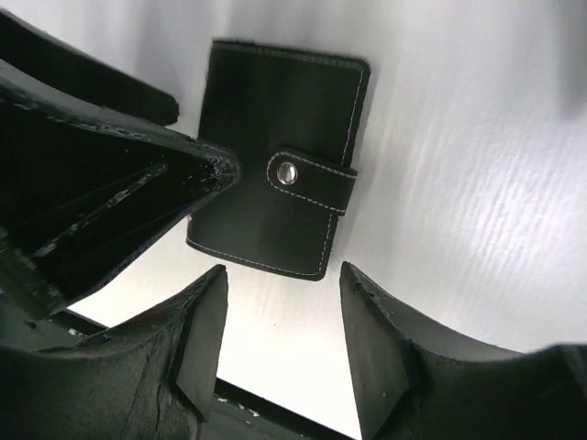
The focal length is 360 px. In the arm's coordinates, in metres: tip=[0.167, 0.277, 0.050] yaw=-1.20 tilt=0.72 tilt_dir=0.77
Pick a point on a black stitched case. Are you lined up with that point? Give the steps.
Black stitched case: pixel (282, 105)
Where the gripper would land if it went straight down: (304, 252)
Offset right in the picture ≈ -0.010 m
Offset up in the picture ≈ 0.068 m
Picture right, in the arm's axes = (cos(yaw), sin(yaw)) = (cos(-1.20), sin(-1.20)) = (0.362, -0.932)
Picture up, in the arm's axes = (-sin(yaw), cos(yaw)) = (0.932, 0.362)
Move = offset right × picture right + offset up × picture up = -0.010 × (0.362, -0.932) + 0.068 × (0.932, 0.362) = (0.060, 0.034) m
Goal = tip + move = (0.167, 0.277) + (0.060, 0.034) = (0.227, 0.311) m
Length of the move = √(0.060² + 0.034²) = 0.069 m
Lined up (within 0.02 m)? 0.069 ≥ 0.02, so no
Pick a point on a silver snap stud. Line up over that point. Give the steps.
Silver snap stud: pixel (286, 171)
Where the gripper would land if it went straight down: (304, 252)
Offset right in the picture ≈ -0.007 m
Offset up in the picture ≈ 0.039 m
Picture right, in the arm's axes = (cos(yaw), sin(yaw)) = (cos(-1.20), sin(-1.20)) = (0.362, -0.932)
Picture up, in the arm's axes = (-sin(yaw), cos(yaw)) = (0.932, 0.362)
Move = offset right × picture right + offset up × picture up = -0.007 × (0.362, -0.932) + 0.039 × (0.932, 0.362) = (0.034, 0.021) m
Goal = tip + move = (0.167, 0.277) + (0.034, 0.021) = (0.201, 0.298) m
Length of the move = √(0.034² + 0.021²) = 0.040 m
Already lined up (within 0.02 m)? 0.040 ≥ 0.02, so no
